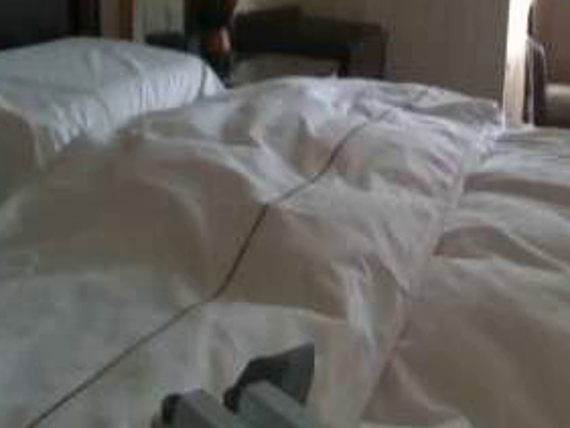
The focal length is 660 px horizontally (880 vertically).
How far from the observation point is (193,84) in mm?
1550

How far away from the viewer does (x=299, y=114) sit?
3.593 ft

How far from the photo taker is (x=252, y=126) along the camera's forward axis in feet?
3.381

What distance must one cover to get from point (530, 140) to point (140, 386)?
1.103m

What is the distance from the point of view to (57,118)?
1.125m

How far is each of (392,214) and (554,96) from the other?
270.5 centimetres

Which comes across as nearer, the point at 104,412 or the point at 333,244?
the point at 104,412

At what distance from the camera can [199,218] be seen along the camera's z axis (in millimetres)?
754

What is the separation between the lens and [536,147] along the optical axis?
1329 millimetres

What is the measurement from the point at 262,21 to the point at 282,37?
343mm

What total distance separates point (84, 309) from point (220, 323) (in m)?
0.141

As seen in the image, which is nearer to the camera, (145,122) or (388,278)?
(388,278)

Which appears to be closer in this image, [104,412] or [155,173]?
[104,412]

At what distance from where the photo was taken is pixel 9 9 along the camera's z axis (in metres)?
1.689

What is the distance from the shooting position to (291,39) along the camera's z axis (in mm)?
2730

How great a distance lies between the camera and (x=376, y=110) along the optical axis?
1258mm

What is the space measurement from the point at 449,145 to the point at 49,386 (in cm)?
77.3

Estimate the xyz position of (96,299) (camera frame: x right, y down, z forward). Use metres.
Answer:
(-0.164, 0.056, 0.653)

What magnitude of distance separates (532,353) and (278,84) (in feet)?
2.630

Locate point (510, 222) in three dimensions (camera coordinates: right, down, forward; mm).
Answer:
(317, 10, 893)

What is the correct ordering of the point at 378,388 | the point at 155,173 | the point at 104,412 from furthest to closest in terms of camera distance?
the point at 155,173 → the point at 378,388 → the point at 104,412

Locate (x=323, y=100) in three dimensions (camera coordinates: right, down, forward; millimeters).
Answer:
(74, -159, 1226)

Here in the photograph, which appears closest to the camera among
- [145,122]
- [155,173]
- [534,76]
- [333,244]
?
[333,244]
